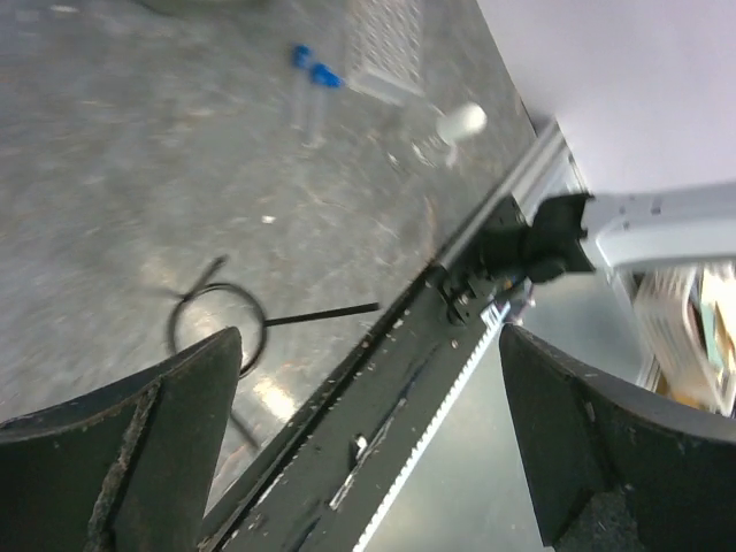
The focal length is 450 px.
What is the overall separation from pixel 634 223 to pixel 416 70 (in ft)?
0.892

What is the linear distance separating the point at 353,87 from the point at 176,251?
0.835 feet

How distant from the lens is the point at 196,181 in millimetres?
362

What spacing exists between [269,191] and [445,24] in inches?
13.99

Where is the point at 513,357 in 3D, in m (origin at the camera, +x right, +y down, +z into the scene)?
(0.041, 0.023, 0.133)

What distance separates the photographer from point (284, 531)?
38.5cm

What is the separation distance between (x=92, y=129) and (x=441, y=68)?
1.341 ft

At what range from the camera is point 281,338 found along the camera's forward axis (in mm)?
399

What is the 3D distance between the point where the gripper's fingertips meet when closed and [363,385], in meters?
0.316

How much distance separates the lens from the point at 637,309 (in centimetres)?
84.9

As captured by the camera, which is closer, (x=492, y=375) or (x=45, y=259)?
(x=45, y=259)

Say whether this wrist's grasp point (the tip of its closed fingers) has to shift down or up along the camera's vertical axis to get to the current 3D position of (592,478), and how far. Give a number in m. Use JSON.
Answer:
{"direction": "down", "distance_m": 0.020}

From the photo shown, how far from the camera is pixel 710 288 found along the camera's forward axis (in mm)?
885

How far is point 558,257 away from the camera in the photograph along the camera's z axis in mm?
474

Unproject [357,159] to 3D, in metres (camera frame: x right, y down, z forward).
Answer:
(-0.018, -0.123, 0.469)

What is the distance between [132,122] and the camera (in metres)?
0.335

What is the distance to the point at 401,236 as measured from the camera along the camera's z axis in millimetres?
502

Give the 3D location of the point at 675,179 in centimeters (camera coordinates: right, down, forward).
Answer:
(46.5, -15.1, 68.9)

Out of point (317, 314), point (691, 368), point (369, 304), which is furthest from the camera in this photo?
point (691, 368)

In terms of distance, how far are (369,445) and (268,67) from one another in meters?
0.373

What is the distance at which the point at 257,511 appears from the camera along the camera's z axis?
373mm

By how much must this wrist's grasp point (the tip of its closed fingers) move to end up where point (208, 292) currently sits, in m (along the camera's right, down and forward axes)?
(-0.132, -0.007, 0.213)

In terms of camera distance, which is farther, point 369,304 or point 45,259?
point 369,304

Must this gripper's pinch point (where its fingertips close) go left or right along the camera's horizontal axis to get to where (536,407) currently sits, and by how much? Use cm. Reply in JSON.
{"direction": "right", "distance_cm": 4.3}

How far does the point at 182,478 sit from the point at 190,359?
2.7cm

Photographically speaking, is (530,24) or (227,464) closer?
(227,464)

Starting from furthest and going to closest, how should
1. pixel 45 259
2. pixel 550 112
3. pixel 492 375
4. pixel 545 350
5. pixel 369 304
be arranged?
pixel 550 112, pixel 492 375, pixel 369 304, pixel 45 259, pixel 545 350
